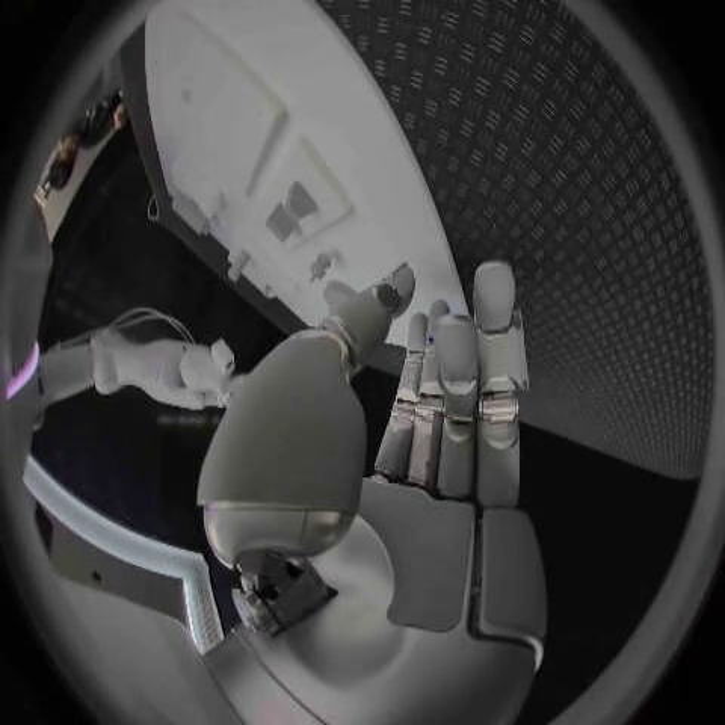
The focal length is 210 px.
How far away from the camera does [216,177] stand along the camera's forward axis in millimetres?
146

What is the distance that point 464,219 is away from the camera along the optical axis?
3.92 inches

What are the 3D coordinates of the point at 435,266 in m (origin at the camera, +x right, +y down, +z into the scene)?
(0.050, -0.056, 0.136)

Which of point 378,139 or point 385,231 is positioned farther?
point 385,231

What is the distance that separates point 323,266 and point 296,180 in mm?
64

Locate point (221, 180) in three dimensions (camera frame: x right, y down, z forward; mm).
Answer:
(-152, -153, 148)

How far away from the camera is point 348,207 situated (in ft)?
0.404

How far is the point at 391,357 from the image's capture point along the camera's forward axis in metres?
0.350

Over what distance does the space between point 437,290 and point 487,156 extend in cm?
9.5

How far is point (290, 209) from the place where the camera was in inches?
4.55

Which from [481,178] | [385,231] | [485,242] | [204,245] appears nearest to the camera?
[481,178]

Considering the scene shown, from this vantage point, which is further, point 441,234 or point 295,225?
point 295,225

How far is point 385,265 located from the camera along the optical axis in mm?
161

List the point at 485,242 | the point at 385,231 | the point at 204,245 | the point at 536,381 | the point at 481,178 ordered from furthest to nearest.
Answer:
the point at 204,245, the point at 536,381, the point at 385,231, the point at 485,242, the point at 481,178

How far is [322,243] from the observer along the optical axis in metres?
0.175

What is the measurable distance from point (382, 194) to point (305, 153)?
0.053 metres

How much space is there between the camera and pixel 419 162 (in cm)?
8.6

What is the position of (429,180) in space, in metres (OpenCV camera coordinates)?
(0.035, -0.080, 0.092)

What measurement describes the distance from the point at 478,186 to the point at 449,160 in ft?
0.059

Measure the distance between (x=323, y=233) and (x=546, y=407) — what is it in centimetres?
29.5

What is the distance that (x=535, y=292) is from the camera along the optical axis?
0.104 m

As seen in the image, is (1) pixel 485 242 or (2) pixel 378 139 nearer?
(2) pixel 378 139

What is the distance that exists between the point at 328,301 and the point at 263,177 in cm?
14.0
